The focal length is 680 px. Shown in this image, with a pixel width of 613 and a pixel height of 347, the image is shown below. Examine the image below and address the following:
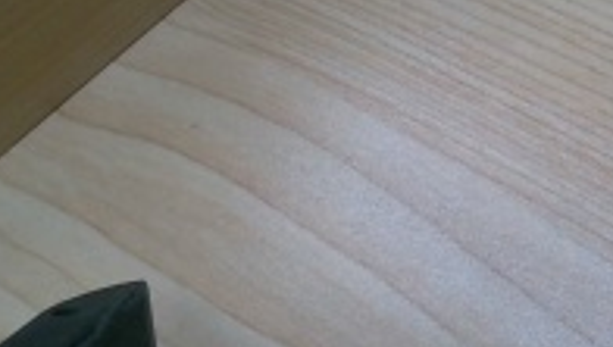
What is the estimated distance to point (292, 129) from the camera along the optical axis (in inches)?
5.02

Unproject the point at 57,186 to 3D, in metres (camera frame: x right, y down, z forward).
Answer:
(-0.042, 0.003, 0.128)

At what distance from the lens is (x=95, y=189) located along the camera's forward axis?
12.6 centimetres

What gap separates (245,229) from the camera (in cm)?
11.7

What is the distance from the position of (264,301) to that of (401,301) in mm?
22

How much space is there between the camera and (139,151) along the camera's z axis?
130mm

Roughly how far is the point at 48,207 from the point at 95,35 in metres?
0.033

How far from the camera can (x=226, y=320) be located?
0.358 feet

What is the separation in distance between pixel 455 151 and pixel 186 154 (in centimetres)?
4.8

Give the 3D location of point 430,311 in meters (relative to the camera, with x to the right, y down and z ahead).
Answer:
(0.019, 0.022, 0.104)

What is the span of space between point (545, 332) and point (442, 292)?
1.7cm

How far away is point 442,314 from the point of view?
0.340 ft

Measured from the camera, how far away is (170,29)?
0.476 feet

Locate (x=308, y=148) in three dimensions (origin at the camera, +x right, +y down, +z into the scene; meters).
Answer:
(0.001, -0.004, 0.125)

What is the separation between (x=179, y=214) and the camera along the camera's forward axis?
121 millimetres

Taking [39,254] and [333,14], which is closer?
[39,254]

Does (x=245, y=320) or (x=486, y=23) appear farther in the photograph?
(x=486, y=23)

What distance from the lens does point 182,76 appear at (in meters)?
0.138

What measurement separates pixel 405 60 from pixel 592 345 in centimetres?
6.5

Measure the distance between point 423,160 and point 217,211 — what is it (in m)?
0.037
